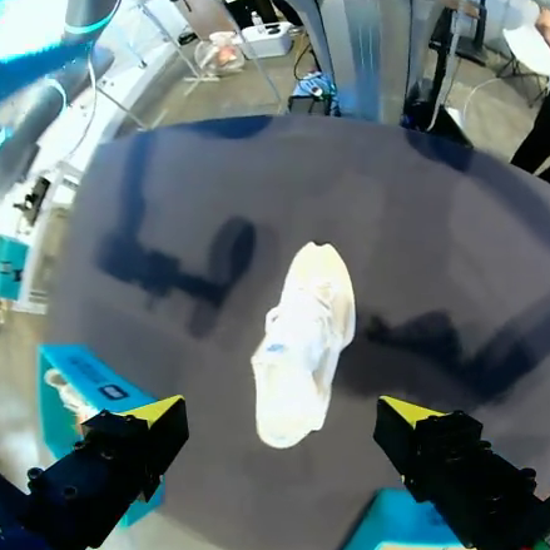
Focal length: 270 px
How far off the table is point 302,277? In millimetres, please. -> It's 71 millimetres up.
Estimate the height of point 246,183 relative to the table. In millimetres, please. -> It's 0 millimetres up.
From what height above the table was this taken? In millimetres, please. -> It's 405 millimetres up.
